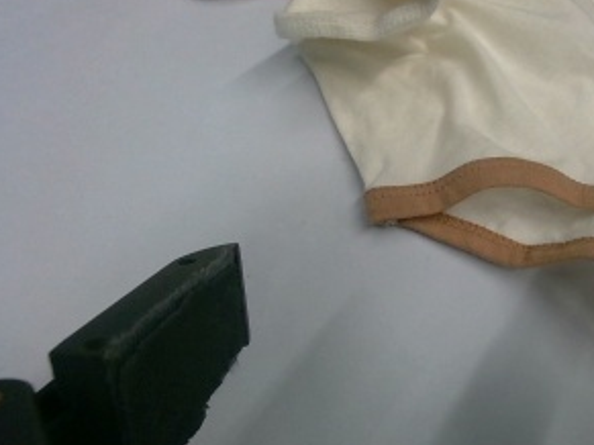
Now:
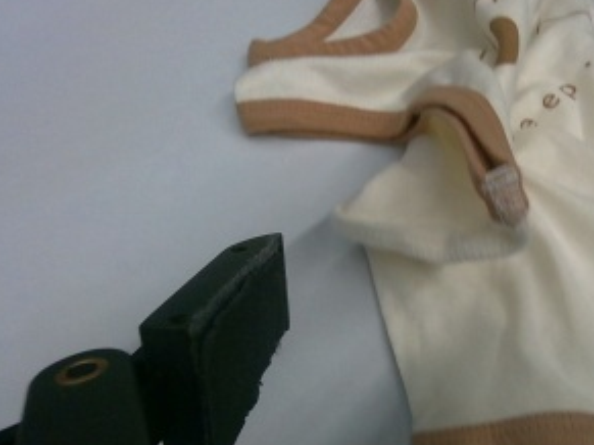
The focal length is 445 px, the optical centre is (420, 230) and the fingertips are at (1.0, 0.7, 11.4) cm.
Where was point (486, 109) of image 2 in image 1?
out of view
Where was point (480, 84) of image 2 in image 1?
out of view
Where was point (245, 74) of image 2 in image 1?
out of view
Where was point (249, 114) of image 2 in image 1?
out of view
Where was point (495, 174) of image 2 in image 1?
out of view
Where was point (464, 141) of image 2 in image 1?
out of view
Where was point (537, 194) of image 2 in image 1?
[463, 9]
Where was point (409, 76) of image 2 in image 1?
out of view
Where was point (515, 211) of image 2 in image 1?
out of view
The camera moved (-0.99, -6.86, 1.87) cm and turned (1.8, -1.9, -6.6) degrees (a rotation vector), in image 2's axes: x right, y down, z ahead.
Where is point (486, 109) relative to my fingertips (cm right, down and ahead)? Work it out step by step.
Same point in image 1: out of view, so can't triangulate
Depth ≈ 14.4 cm
Right of the camera = (x − centre x) × depth ÷ focal length = (486 − 420) × 14.4 ÷ 445 = 2.1 cm
Down from the camera = (y − centre y) × depth ÷ focal length = (109 − 230) × 14.4 ÷ 445 = -3.9 cm
Offset = (right, down, depth) − fingertips = (2.1, -3.9, 14.4) − (1.0, 0.7, 11.4) = (1.1, -4.6, 3.0) cm
If I closed now, would that point be between the fingertips? no
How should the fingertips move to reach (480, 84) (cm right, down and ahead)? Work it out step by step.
Same point in image 1: out of view, so can't triangulate
Depth ≈ 15.2 cm
Right of the camera = (x − centre x) × depth ÷ focal length = (480 − 420) × 15.2 ÷ 445 = 2.0 cm
Down from the camera = (y − centre y) × depth ÷ focal length = (84 − 230) × 15.2 ÷ 445 = -5.0 cm
Offset = (right, down, depth) − fingertips = (2.0, -5.0, 15.2) − (1.0, 0.7, 11.4) = (1.0, -5.7, 3.8) cm
If I closed now, would that point be between the fingertips? no
